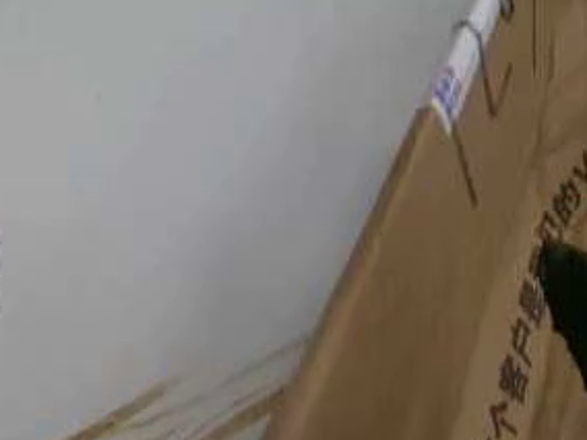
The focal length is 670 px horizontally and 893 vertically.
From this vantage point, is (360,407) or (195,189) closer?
(360,407)

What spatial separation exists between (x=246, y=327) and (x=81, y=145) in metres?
0.088

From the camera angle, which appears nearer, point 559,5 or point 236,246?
point 559,5

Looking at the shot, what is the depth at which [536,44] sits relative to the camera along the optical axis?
0.166m

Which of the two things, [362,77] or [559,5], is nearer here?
[559,5]

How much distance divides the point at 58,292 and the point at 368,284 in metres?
0.132

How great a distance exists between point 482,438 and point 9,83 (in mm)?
207

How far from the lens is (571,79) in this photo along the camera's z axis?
0.173 meters

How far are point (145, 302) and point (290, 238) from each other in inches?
1.98

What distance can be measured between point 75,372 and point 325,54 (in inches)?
5.18

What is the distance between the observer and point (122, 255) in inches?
8.72

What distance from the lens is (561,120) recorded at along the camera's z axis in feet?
0.569

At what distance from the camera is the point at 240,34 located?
10.70 inches

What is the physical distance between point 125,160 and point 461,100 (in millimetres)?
138

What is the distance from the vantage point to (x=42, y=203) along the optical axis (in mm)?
233

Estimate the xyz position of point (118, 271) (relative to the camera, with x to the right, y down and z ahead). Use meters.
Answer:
(-0.059, 0.013, 0.218)

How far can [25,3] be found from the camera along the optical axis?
0.936ft

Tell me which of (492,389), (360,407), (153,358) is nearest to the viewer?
(360,407)

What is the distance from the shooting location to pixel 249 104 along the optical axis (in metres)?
0.253

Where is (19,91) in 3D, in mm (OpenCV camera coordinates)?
(-111, -40, 260)

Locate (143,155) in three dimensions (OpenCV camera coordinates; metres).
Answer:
(-0.055, -0.018, 0.242)

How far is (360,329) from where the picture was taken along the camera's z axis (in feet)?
0.388

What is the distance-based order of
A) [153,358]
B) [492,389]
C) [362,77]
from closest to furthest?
[492,389]
[153,358]
[362,77]
